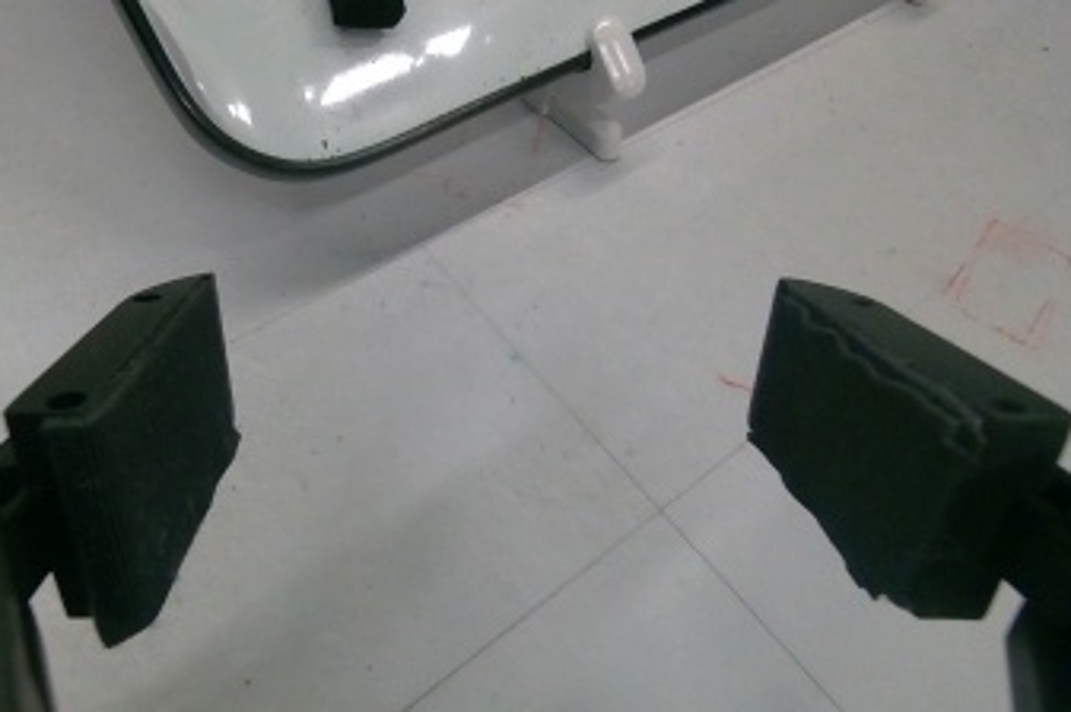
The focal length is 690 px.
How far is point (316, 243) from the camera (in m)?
0.190
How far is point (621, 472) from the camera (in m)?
0.159
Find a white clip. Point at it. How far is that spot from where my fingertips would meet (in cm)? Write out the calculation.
Where the fingertips would meet: pixel (481, 351), depth ≈ 10.8 cm
White clip: pixel (576, 103), depth ≈ 20.6 cm
Forward = object depth − fingertip depth = 20.6 − 10.8 = 9.8 cm
Right of the fingertips ≈ 3.3 cm
Down from the fingertips ≈ -7.9 cm
Straight-line distance = √(forward² + right² + down²) = √(9.8² + 3.3² + (-7.9)²) = 13.0 cm
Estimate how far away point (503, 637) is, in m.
0.139
